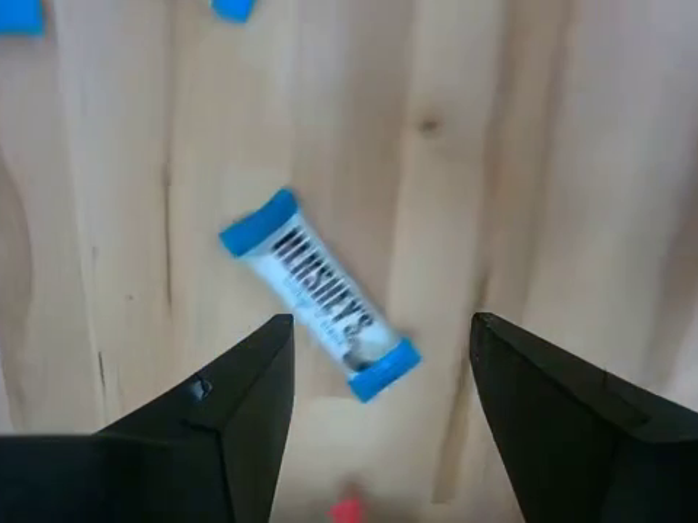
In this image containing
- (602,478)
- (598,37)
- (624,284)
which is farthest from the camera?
(624,284)

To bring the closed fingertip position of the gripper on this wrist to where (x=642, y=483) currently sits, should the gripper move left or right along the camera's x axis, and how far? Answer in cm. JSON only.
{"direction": "right", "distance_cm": 2.3}

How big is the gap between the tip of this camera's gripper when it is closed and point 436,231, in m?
0.092

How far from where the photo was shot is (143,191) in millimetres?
194

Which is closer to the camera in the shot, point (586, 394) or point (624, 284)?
point (586, 394)

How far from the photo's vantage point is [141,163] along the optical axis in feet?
0.625

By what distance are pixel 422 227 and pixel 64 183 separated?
0.148m

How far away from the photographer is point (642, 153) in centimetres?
17.9

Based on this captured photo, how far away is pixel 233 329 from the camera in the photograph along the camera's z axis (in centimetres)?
21.0

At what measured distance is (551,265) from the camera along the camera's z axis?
0.636ft

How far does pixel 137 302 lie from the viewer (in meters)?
0.209

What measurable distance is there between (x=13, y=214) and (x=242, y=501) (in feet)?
0.626

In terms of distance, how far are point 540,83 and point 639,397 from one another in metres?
0.140

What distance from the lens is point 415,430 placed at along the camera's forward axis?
22.0 cm

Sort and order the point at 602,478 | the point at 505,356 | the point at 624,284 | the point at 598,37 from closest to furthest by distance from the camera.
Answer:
the point at 602,478 → the point at 505,356 → the point at 598,37 → the point at 624,284

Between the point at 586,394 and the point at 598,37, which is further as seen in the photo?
the point at 598,37

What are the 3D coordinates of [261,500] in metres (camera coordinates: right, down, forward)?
(-0.015, 0.040, 0.079)

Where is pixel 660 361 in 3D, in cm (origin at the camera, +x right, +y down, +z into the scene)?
(13.6, 4.3, 20.3)

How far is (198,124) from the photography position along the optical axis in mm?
185

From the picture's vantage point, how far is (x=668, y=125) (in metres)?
0.176

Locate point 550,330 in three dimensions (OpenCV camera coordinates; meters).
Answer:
(0.086, 0.030, 0.202)

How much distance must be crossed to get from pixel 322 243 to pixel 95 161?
0.320 ft

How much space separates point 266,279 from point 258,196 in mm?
34

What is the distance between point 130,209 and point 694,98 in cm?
22.3

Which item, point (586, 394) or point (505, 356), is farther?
point (505, 356)

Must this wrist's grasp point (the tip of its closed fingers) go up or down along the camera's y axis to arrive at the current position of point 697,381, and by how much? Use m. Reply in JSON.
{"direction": "down", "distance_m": 0.035}

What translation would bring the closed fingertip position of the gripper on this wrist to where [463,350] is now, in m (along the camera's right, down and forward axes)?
(0.038, 0.021, 0.098)
